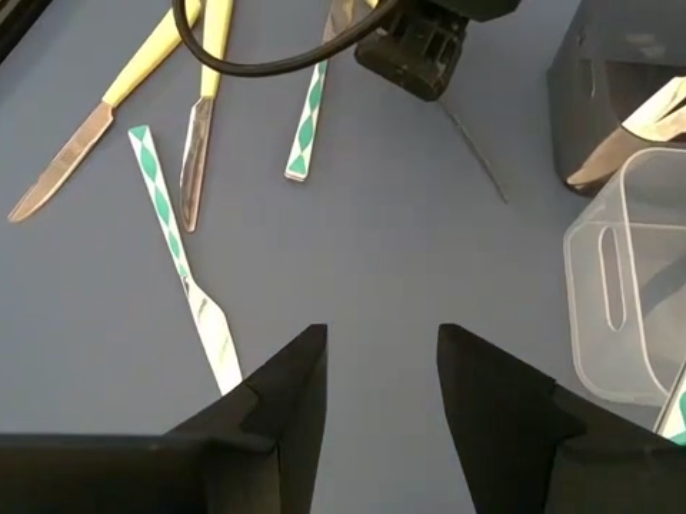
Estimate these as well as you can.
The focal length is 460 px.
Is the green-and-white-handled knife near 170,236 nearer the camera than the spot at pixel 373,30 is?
No.
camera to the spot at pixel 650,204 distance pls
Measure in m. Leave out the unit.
0.308
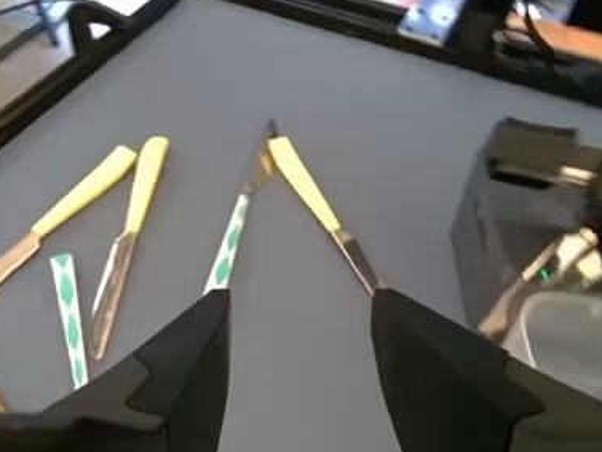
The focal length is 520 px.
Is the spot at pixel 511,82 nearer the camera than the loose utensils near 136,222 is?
No.
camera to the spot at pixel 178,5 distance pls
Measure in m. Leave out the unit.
0.663
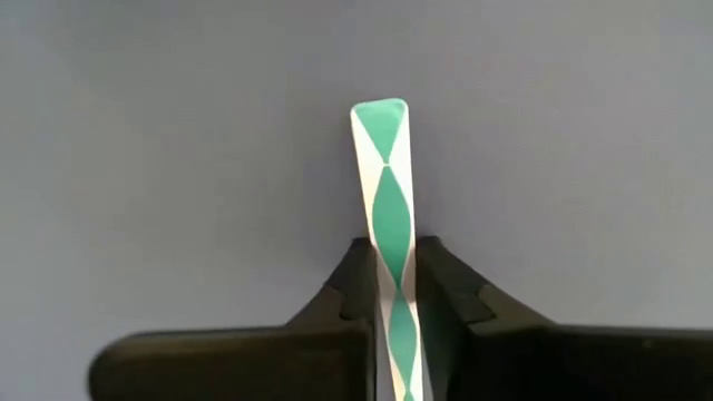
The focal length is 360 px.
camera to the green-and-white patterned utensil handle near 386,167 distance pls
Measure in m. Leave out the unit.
0.103
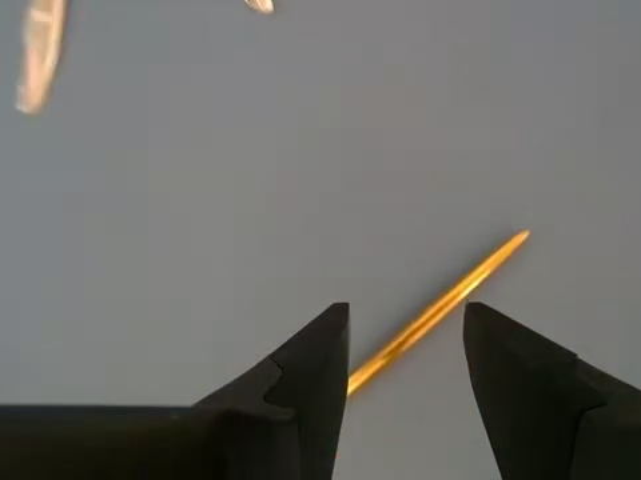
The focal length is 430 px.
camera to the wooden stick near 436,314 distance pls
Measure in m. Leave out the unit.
0.187
